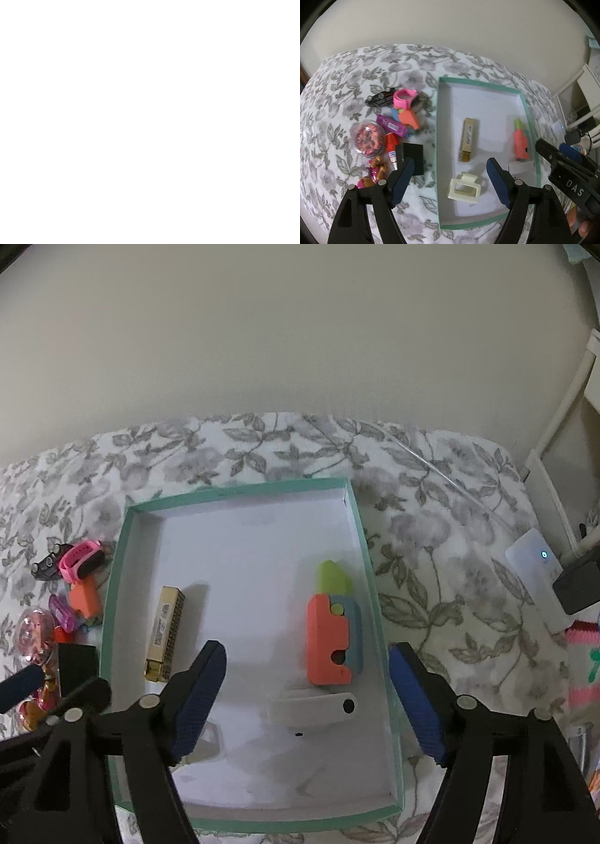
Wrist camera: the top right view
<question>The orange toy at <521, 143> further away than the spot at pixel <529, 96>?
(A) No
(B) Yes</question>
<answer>A</answer>
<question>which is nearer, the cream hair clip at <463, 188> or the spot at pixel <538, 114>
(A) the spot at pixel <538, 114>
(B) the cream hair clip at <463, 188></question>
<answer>B</answer>
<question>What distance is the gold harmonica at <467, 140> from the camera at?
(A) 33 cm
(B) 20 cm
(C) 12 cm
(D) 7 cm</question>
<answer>B</answer>
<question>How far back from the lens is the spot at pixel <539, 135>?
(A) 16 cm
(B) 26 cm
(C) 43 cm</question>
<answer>B</answer>
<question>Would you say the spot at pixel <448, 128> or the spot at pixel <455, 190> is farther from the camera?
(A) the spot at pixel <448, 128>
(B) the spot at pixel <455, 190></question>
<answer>A</answer>
